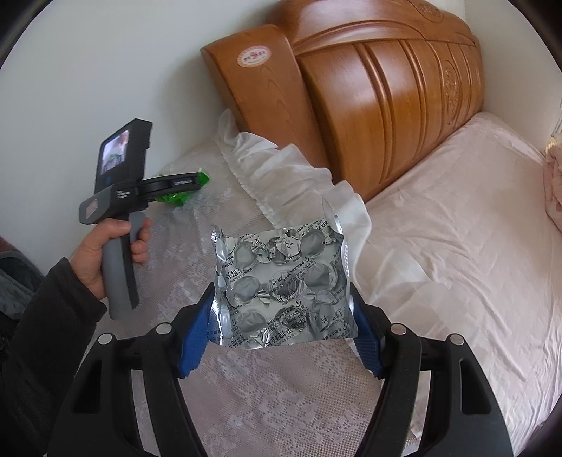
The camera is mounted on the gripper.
From the viewpoint of this photo, the silver foil blister pack @ (x=278, y=253) is 111 millimetres away.
Measured from the camera, the spot at (x=102, y=309) is 161 millimetres away.
Of the carved wooden headboard @ (x=379, y=91) and the pink sheet @ (x=457, y=246), the camera is closer to the carved wooden headboard.
